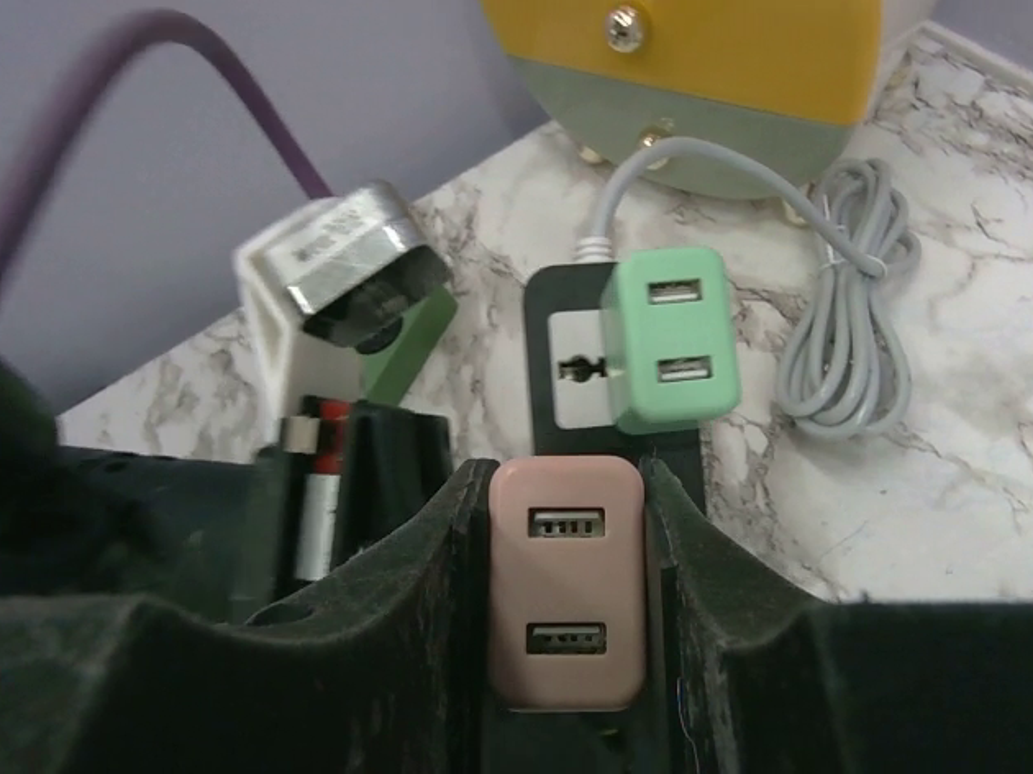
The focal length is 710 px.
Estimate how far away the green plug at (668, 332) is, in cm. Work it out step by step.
Physical size ≈ 4.1 cm
Edges: (659, 250), (679, 428)
Size in pixels = √((679 - 659)² + (428 - 250)²) = 179 px
Depth = focal length × physical size / size in pixels = 710 × 4.1 / 179 = 16.3 cm
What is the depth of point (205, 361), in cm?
50.1
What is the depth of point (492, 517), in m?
0.115
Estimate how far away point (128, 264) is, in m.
0.500
